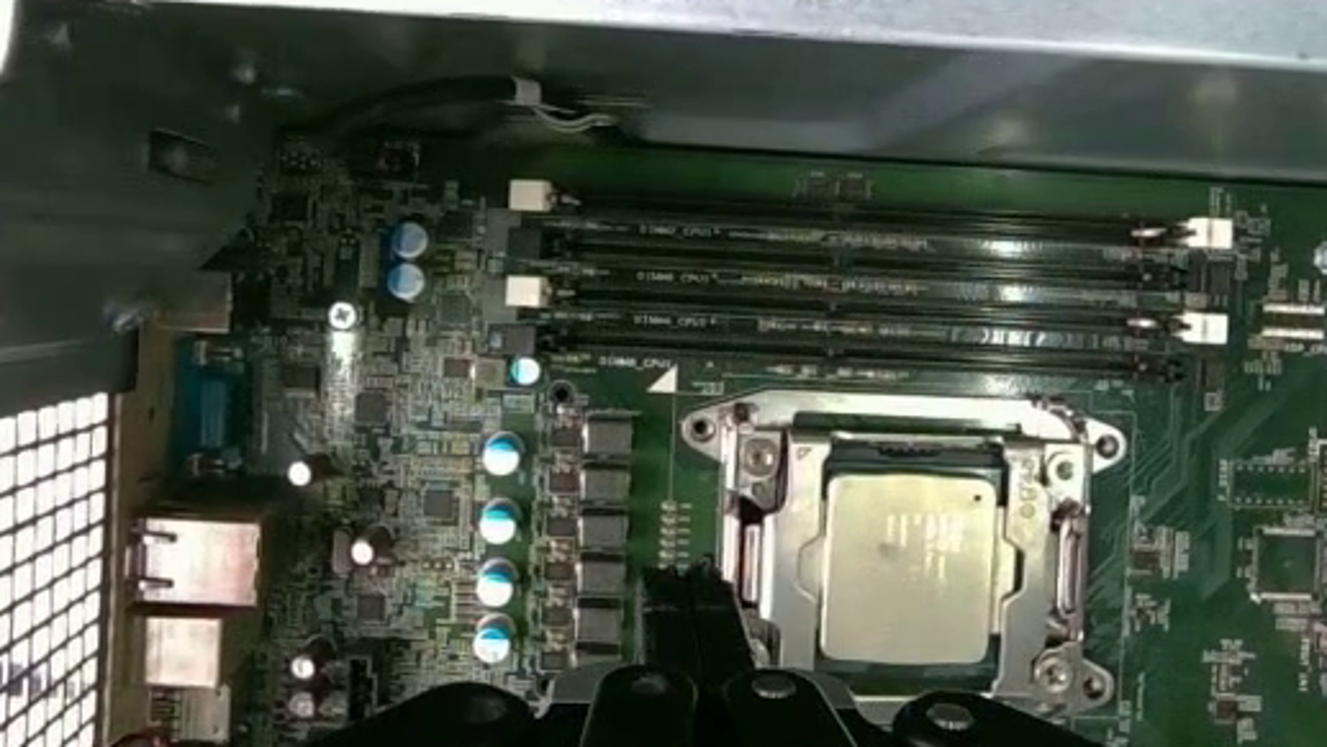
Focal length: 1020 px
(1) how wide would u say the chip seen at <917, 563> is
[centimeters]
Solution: roughly 4 cm
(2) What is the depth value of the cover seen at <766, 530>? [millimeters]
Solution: Approximately 227 mm.
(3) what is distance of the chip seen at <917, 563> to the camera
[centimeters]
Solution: Roughly 23 cm from the viewpoint.
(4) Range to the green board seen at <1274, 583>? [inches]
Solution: The green board seen at <1274, 583> sits about 9 in away.
